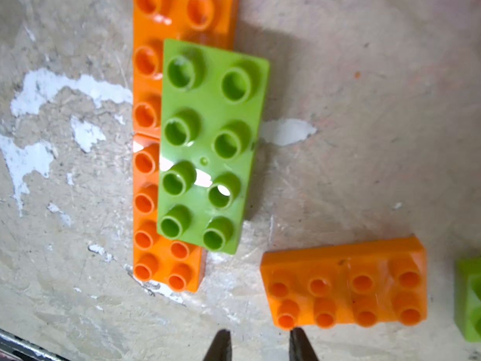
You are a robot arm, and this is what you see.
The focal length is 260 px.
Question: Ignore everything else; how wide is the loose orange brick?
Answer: roughly 3.1 cm

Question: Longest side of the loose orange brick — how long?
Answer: roughly 6.1 cm

